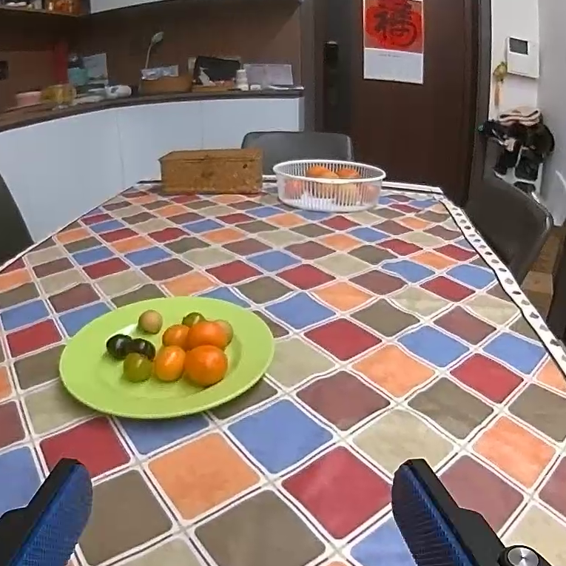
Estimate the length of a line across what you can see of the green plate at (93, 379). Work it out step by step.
Real span ≈ 21.8 cm
Edges: (60, 375), (273, 339)
Span in pixels = √((273 − 60)² + (375 − 339)²) = 216 px
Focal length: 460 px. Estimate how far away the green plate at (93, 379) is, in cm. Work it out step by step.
Depth = focal length × real span / span in pixels = 460 × 21.8 / 216 = 46.4 cm
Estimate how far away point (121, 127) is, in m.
2.052
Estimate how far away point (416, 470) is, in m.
0.108
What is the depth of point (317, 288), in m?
0.614
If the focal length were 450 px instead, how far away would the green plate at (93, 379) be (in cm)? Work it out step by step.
Depth = focal length × real span / span in pixels = 450 × 21.8 / 216 = 45.4 cm
